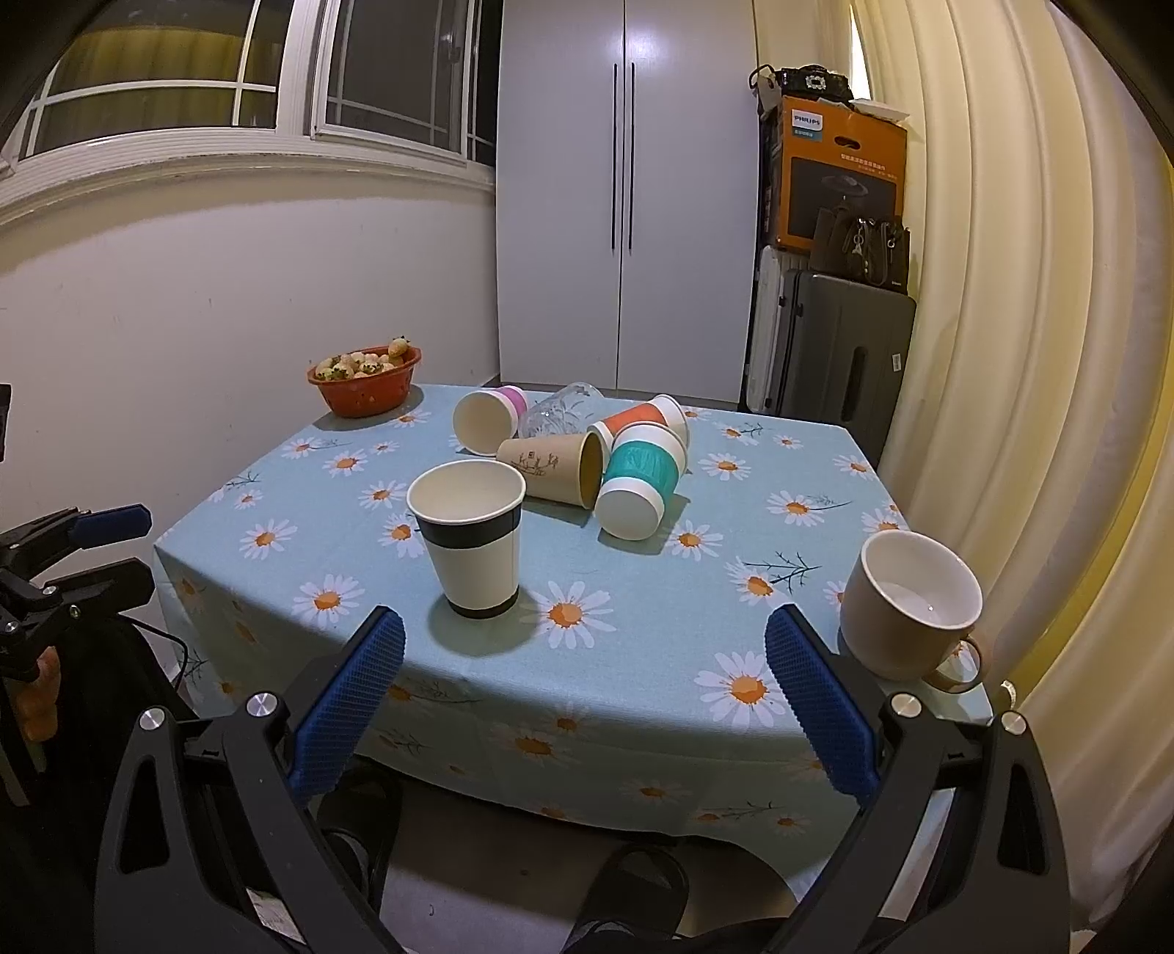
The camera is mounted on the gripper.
Prompt: If every pixel's x were replaced by width minus x, which side would the beige mug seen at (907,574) land on, right or left?
Response: left

Prompt: Copying the photo's arrangement of the beige mug and the black-and-white paper cup onto a shelf, which side would the black-and-white paper cup occupy, right or left?
Response: left

